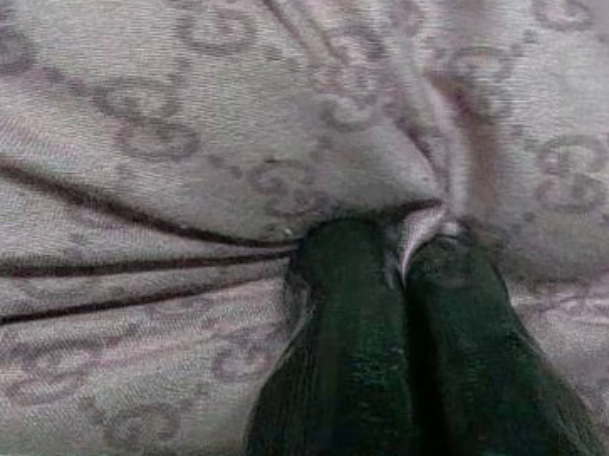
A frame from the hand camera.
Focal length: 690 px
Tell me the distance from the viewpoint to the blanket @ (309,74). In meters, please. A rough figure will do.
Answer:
I'd estimate 0.09 meters.
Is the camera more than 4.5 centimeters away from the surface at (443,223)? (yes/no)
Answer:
Yes
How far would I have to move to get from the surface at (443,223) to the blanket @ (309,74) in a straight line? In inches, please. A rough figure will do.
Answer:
Approximately 1 inch.
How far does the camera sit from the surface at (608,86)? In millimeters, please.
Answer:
It's 92 millimeters away.
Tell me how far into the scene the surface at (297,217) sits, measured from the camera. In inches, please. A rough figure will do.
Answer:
Estimated at 4 inches.
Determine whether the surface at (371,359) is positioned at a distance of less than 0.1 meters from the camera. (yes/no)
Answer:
Yes
